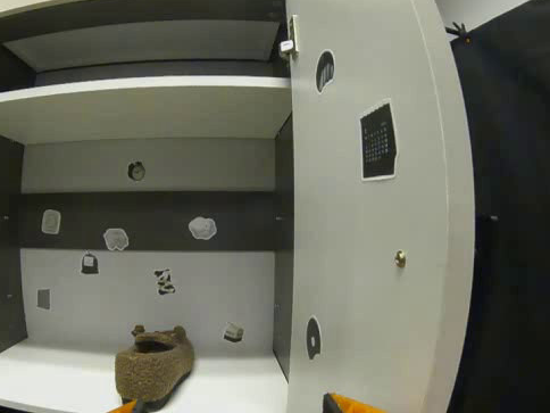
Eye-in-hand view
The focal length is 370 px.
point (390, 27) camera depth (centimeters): 17.5
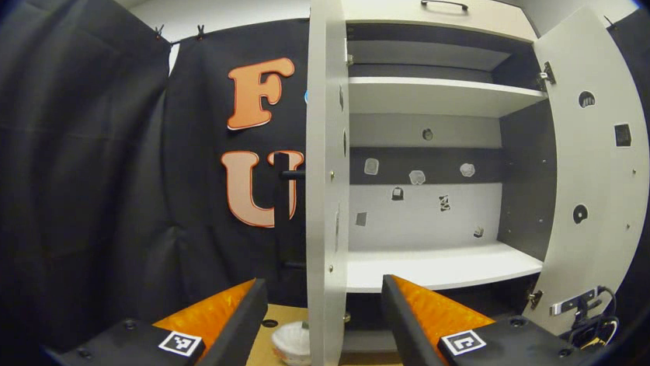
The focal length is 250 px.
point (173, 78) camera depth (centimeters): 93.2
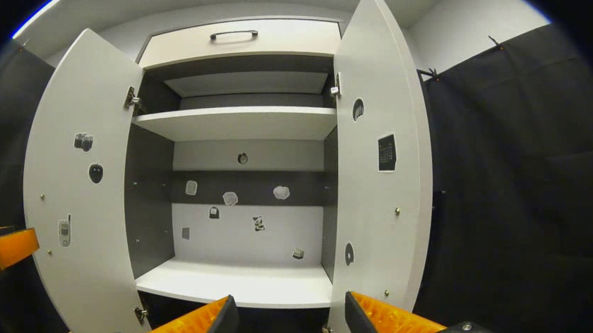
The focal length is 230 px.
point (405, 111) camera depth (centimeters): 21.1
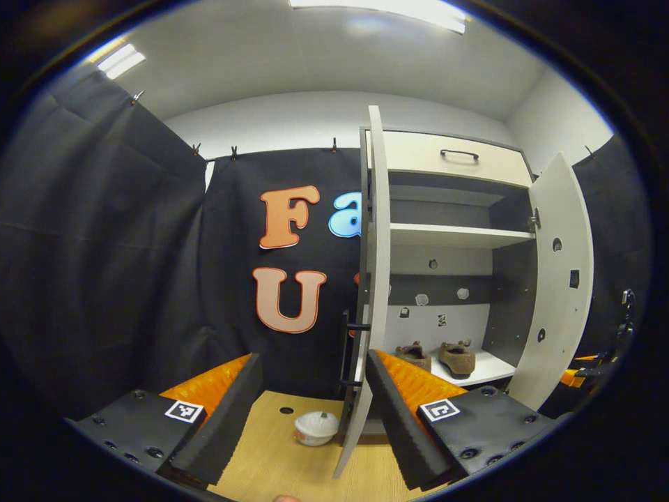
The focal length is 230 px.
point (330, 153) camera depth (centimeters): 100.2
